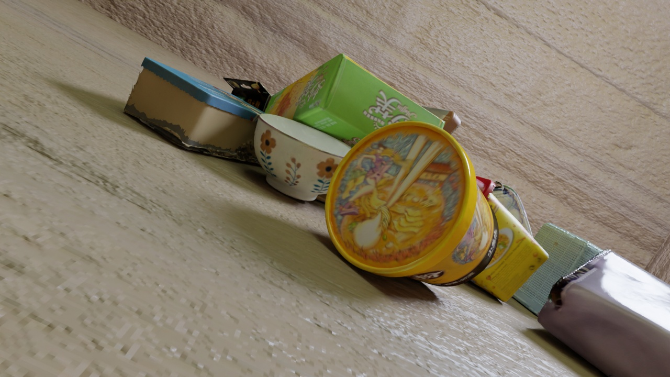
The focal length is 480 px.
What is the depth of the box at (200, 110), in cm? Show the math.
Edge pixels: (125, 104), (257, 161)
Physical size ≈ 14.8 cm
Size in the image = √((257 − 125)² + (161 − 104)²) = 144 px
Depth = focal length × physical size / size in the image = 480 × 14.8 / 144 = 49.3 cm
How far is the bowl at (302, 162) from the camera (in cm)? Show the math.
Edge pixels: (258, 117), (344, 156)
Physical size ≈ 9.7 cm
Size in the image = √((344 − 258)² + (156 − 117)²) = 94 px
Depth = focal length × physical size / size in the image = 480 × 9.7 / 94 = 49.5 cm
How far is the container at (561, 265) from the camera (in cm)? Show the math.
Edge pixels: (513, 297), (577, 235)
Physical size ≈ 11.8 cm
Size in the image = √((577 − 513)² + (297 − 235)²) = 89 px
Depth = focal length × physical size / size in the image = 480 × 11.8 / 89 = 63.6 cm
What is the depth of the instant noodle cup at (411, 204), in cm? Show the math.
Edge pixels: (325, 219), (496, 219)
Physical size ≈ 14.0 cm
Size in the image = 496 − 325 = 171 px
Depth = focal length × physical size / size in the image = 480 × 14.0 / 171 = 39.3 cm
